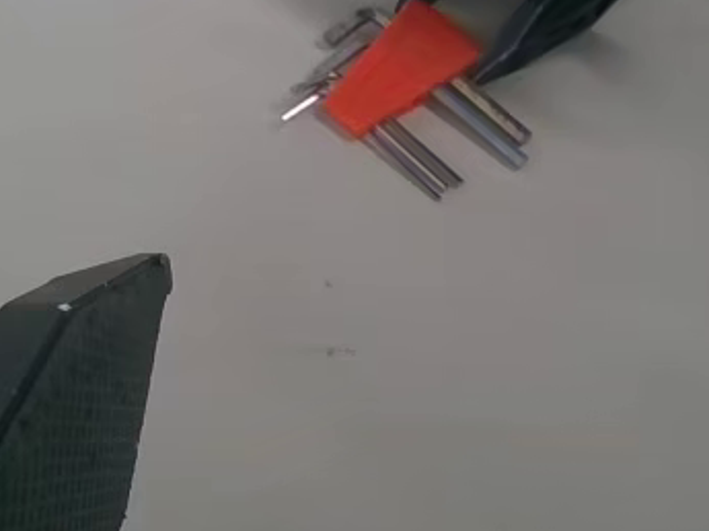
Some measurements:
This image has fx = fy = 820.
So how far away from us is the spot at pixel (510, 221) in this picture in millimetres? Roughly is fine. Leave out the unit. 209
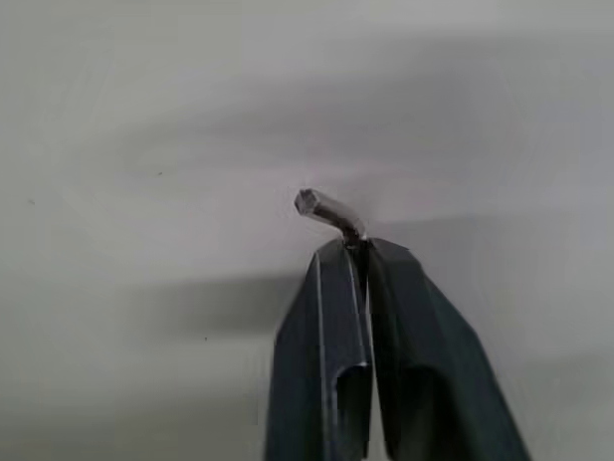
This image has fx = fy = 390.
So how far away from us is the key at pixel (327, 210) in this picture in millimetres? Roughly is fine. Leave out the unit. 99
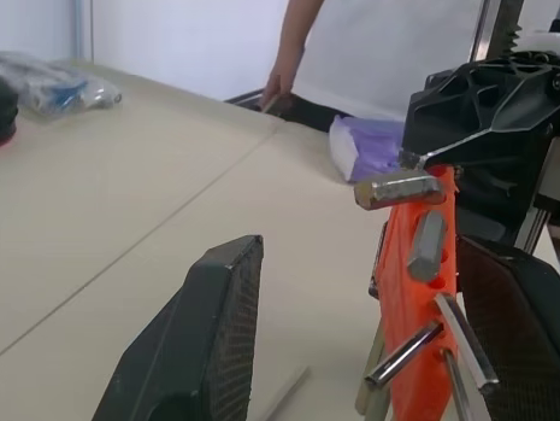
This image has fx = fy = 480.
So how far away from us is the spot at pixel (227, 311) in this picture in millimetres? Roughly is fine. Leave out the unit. 72
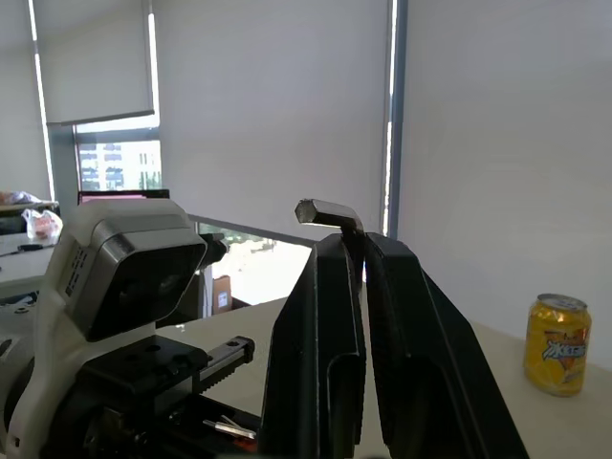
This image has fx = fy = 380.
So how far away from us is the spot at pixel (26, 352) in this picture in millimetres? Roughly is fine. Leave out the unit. 147
